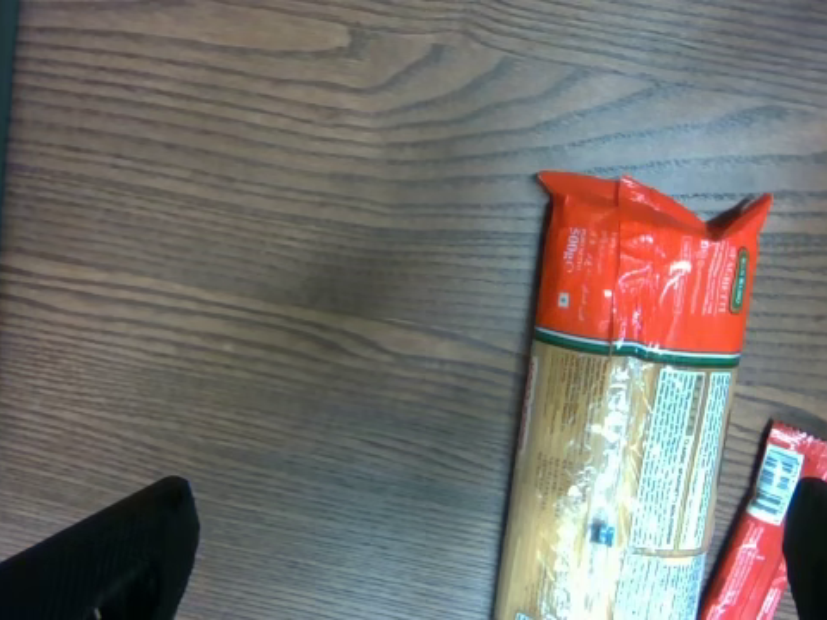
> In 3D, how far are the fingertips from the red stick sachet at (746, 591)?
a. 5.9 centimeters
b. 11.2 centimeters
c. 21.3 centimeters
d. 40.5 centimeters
c.
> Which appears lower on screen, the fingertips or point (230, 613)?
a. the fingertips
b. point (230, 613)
b.
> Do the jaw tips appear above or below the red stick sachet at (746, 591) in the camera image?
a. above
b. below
a.
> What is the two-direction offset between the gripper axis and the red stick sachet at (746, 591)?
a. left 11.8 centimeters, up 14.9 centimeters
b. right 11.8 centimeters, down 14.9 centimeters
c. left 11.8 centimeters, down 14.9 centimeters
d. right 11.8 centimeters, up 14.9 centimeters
b.
